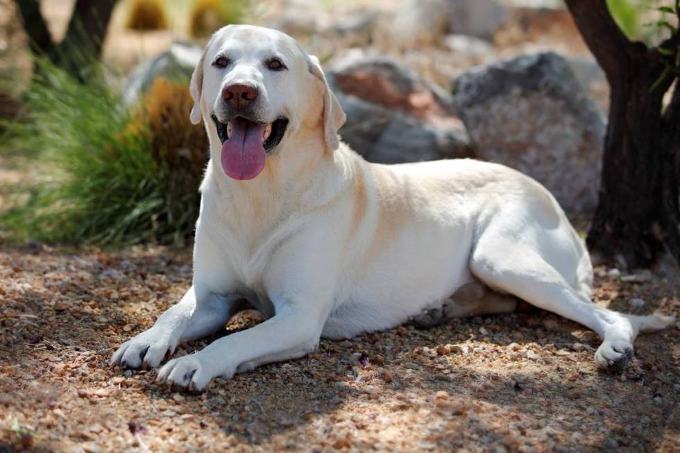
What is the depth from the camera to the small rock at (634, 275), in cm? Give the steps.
Edges: (620, 278), (653, 275)
Physical size across the view: about 19.3 cm
Size in pixels = sqrt((653 - 620)^2 + (278 - 275)^2) = 33 px
Focal length: about 850 px
Depth = focal length * physical size / size in pixels = 850 * 19.3 / 33 = 497.1 cm
